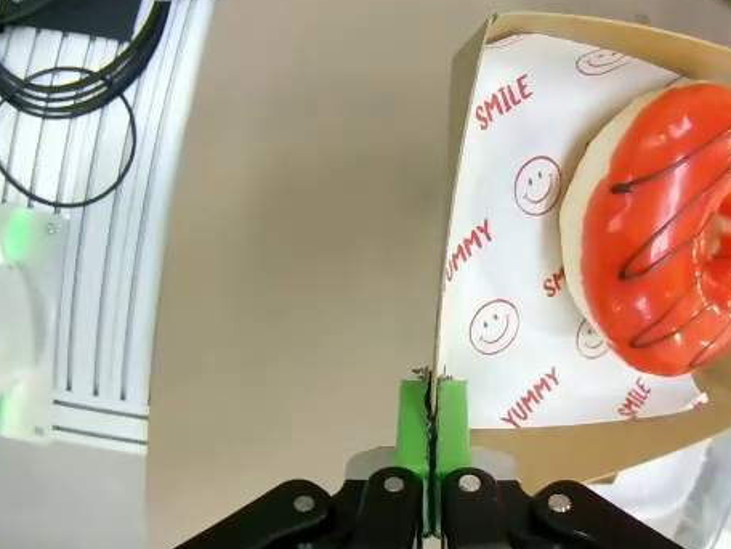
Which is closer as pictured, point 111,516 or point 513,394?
point 513,394

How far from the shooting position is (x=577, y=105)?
0.158m

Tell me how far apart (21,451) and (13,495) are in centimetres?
14.0

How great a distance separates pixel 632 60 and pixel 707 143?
0.124 ft

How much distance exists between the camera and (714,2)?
1.544 ft

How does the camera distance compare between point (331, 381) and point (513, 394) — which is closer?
point (513, 394)

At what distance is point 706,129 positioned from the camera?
0.458 ft

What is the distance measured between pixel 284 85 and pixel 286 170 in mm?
62

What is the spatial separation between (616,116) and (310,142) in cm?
28.4

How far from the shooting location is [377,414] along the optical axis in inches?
18.29

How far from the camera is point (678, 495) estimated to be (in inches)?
21.72

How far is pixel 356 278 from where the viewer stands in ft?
1.439

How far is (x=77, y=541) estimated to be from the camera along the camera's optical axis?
1.265 m

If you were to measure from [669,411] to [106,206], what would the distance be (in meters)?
0.502

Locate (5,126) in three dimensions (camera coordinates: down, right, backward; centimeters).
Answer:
(-13.9, -35.3, -47.6)

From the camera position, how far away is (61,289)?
20.59 inches

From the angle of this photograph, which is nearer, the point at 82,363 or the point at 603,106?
the point at 603,106

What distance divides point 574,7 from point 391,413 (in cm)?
37.8

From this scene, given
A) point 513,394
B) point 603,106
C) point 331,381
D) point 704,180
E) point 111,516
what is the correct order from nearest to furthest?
point 704,180
point 603,106
point 513,394
point 331,381
point 111,516

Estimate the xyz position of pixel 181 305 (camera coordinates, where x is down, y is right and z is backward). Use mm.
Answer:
(23, -135, -413)

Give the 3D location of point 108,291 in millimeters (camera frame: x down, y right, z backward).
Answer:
(18, -256, -538)

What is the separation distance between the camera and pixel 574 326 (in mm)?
179

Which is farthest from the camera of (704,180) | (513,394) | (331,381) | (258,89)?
(331,381)
